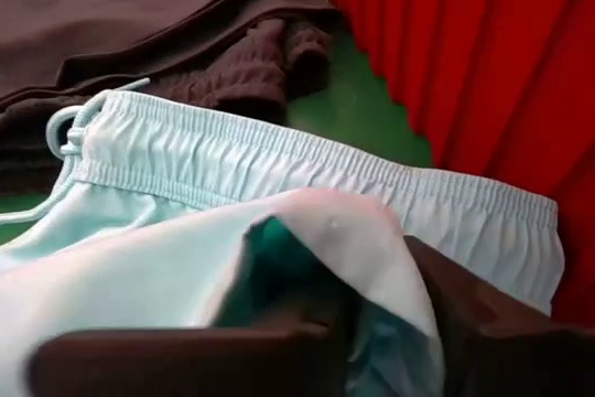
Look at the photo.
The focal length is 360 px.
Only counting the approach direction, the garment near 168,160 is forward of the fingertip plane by 2.3 inches.
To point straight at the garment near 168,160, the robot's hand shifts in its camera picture up.
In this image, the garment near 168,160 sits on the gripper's left.
